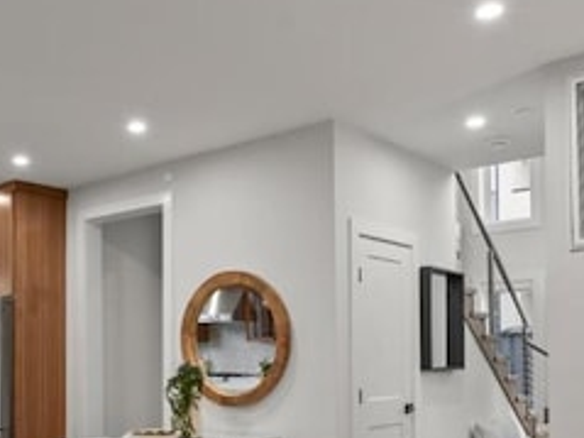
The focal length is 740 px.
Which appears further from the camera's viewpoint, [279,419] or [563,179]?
[279,419]

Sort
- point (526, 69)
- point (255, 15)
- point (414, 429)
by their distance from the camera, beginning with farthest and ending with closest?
point (414, 429)
point (526, 69)
point (255, 15)

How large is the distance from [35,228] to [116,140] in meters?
1.52

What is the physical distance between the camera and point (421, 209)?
5.72m

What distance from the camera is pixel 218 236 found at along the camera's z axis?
5.23 m

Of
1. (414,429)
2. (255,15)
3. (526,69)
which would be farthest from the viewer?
(414,429)

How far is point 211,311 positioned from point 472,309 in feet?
8.00

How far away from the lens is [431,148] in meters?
5.53

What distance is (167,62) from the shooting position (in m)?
3.79

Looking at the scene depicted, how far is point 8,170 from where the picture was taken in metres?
5.65

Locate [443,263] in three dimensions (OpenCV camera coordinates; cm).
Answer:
(113, 37, 601)

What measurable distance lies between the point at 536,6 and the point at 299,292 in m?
2.10

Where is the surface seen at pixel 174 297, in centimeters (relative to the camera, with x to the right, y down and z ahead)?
(-87, 58, 539)

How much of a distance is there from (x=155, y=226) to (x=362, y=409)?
2900 millimetres

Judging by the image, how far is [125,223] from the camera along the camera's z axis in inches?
260

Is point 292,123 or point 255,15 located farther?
point 292,123

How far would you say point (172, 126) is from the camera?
15.7ft

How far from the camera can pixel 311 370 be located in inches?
184

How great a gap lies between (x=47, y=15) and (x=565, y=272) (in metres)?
2.70

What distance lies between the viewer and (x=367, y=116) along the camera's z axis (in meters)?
4.77

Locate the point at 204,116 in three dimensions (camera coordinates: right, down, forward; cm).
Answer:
(-56, -61, 462)

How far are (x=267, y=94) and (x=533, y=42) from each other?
1.34m
